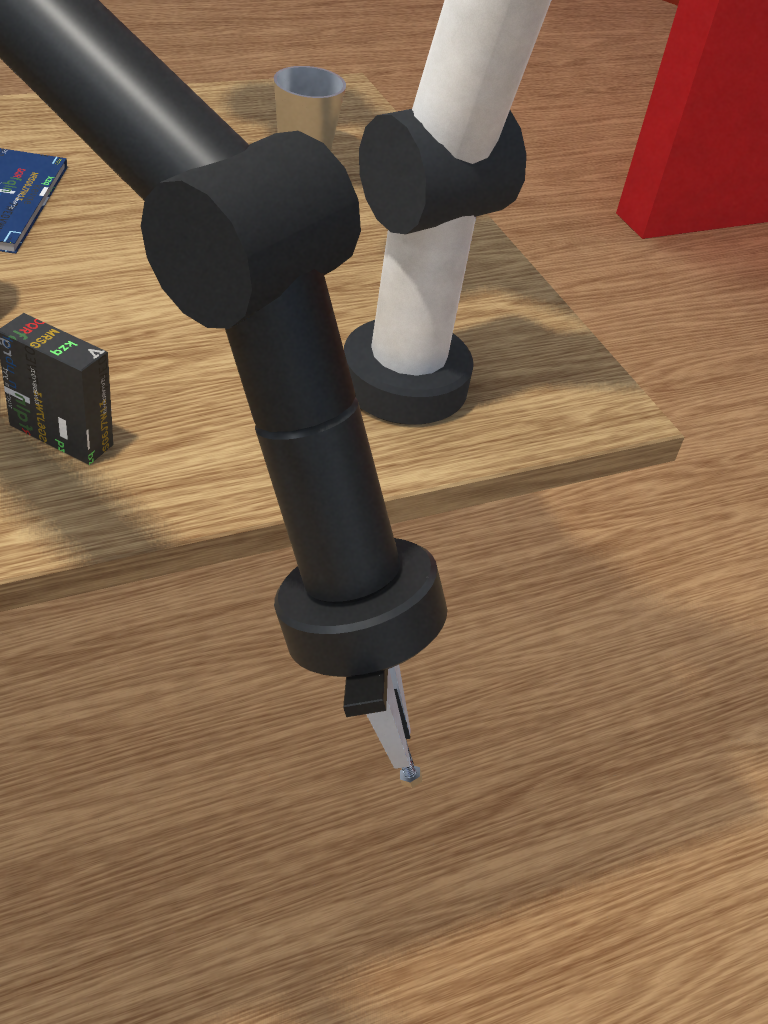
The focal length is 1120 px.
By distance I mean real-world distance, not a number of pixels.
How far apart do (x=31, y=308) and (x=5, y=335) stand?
175 mm

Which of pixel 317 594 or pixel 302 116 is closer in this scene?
pixel 317 594

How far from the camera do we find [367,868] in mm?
1495

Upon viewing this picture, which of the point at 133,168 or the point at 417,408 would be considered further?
the point at 417,408

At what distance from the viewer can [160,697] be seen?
64.85 inches

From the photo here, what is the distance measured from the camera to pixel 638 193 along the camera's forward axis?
9.050ft

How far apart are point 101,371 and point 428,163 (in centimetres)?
25.9

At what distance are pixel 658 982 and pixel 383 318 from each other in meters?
1.013

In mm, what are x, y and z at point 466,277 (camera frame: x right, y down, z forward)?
(76, -217, 1039)

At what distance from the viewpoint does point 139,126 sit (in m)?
0.382

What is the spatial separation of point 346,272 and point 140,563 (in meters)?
0.388

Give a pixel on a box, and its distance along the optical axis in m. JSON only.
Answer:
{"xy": [56, 387], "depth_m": 0.765}

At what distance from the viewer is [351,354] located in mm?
874

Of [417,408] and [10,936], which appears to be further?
[10,936]

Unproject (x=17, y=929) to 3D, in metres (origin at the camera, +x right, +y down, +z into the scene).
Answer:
(-0.451, 0.514, 1.380)

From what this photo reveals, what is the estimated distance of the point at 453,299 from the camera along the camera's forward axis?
2.725ft

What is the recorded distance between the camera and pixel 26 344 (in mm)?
754

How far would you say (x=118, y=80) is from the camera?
383mm
